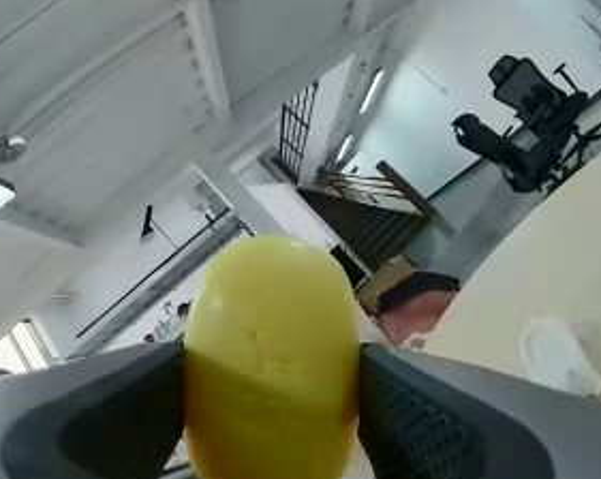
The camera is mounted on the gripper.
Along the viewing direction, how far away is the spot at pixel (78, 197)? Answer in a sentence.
The range from the camera to the spot at pixel (78, 197) is 2.477 metres.

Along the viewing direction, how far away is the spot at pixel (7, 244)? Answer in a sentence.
The range from the camera to the spot at pixel (7, 244) is 2.155 metres.

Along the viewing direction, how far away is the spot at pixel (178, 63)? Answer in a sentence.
The range from the camera to the spot at pixel (178, 63) is 2.131 metres.

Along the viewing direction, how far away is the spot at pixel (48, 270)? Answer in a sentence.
The range from the camera to the spot at pixel (48, 270) is 2.677 metres.

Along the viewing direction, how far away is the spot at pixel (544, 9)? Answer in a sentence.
The range from the camera to the spot at pixel (544, 9) is 2.726 metres.

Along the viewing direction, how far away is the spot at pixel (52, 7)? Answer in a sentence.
The range from the camera to the spot at pixel (52, 7) is 1.109 metres.

